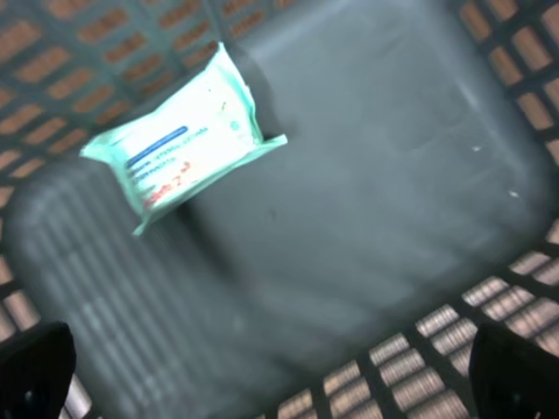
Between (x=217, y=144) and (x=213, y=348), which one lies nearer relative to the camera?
(x=217, y=144)

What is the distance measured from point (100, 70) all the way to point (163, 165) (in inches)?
2.61

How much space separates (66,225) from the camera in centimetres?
27.5

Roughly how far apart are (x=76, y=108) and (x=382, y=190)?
211mm

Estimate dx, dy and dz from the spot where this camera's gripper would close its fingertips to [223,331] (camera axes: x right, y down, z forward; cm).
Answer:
(-3.7, 5.6, 18.2)

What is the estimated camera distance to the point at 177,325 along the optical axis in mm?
277

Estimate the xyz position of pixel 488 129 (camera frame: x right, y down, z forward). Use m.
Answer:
(0.150, -0.057, 0.276)

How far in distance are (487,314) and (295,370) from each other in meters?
0.133

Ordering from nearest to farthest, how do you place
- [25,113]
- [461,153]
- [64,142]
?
[25,113] → [64,142] → [461,153]

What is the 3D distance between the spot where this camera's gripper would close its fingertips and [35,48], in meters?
0.174

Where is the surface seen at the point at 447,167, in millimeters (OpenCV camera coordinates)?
(121, -31, 276)

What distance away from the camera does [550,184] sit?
266 mm

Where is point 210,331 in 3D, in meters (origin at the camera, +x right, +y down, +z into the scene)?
(-0.051, 0.090, 0.277)

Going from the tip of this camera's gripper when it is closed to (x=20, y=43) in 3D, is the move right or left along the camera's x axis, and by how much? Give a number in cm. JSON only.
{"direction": "left", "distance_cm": 11.3}

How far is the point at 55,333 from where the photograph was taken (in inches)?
3.38

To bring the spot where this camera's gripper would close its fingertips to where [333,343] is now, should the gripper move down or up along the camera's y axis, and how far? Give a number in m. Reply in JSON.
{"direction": "down", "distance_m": 0.063}

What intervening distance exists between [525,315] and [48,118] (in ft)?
0.967

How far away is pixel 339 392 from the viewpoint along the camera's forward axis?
0.785ft

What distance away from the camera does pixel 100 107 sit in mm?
239

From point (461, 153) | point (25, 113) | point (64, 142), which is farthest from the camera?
point (461, 153)

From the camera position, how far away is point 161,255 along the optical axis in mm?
276

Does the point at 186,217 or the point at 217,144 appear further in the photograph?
the point at 186,217

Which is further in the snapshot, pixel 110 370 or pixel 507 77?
pixel 110 370

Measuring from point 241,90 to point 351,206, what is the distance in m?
0.112

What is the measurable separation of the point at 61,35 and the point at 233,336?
0.215 meters

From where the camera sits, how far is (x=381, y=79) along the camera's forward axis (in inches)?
10.87

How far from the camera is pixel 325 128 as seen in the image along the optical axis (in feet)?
0.905
